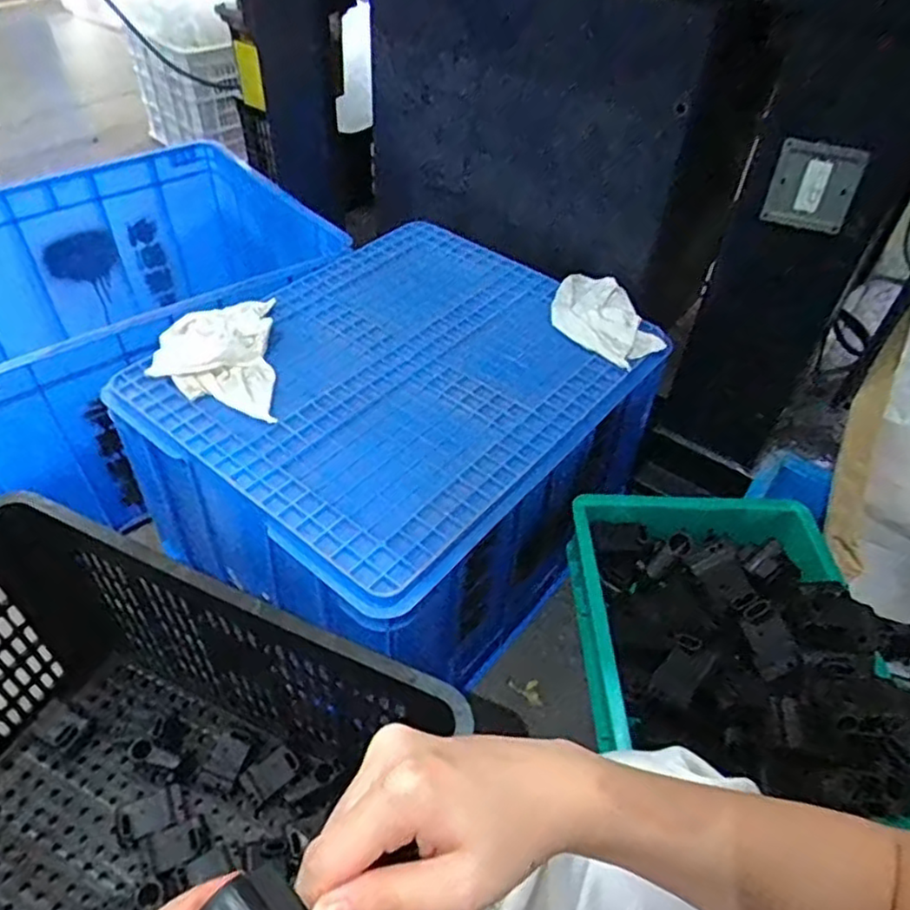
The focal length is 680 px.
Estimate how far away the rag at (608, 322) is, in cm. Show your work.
Opposite edges: (563, 279), (638, 361)
Real span ≈ 14.8 cm
Span in the image = √((638 − 563)² + (361 − 279)²) = 111 px
Distance from the camera = focal length × real span / span in the image = 680 × 14.8 / 111 = 90.7 cm
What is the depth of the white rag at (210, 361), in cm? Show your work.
Opposite edges: (144, 371), (275, 371)
Real span ≈ 15.6 cm
Span in the image = 275 − 144 = 131 px
Distance from the camera = focal length × real span / span in the image = 680 × 15.6 / 131 = 81.0 cm
